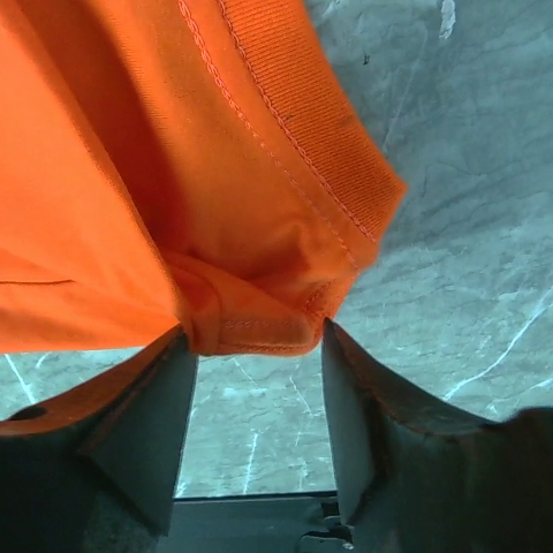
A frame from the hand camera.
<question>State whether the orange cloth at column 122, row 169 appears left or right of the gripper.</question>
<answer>Left.</answer>
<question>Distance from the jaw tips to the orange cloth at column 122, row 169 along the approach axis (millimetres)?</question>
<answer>About 27 millimetres.</answer>
